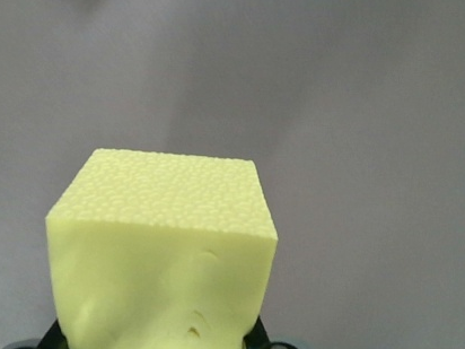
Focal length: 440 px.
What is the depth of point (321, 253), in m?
0.285
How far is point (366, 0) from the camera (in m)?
0.259
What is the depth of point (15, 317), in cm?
27.4
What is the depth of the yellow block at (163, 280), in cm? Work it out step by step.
Actual span: about 5.9 cm
Edges: (51, 272), (265, 289)
Apparent span = sqrt((265 - 51)^2 + (289 - 272)^2) = 215 px
Depth = focal length * actual span / apparent span = 440 * 5.9 / 215 = 12.1 cm
